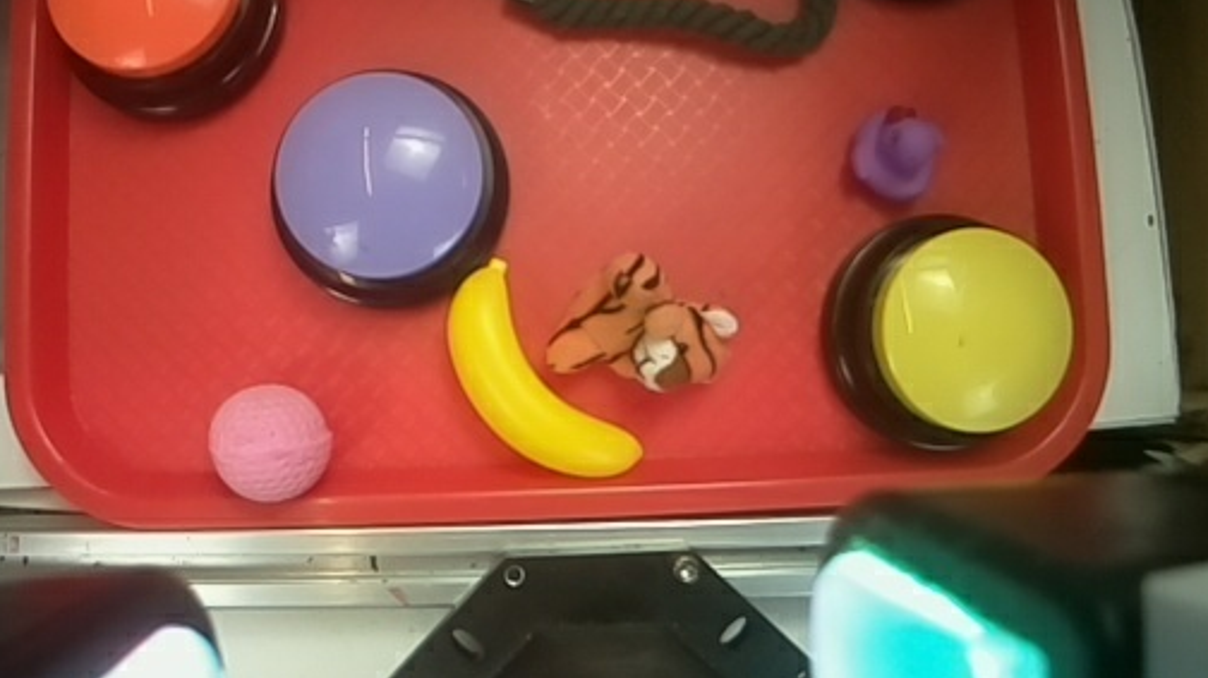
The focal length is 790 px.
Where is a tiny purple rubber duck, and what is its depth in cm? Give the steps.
Location: (895, 147)
Opposite edges: (880, 197), (910, 109)
Span in the image = sqrt((910 - 880)^2 + (197 - 109)^2) = 93 px
Actual span: about 3.3 cm
Depth = focal length * actual span / span in the image = 790 * 3.3 / 93 = 28.0 cm
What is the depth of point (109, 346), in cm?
29.3
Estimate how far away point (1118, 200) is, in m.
0.309
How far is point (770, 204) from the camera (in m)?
0.302
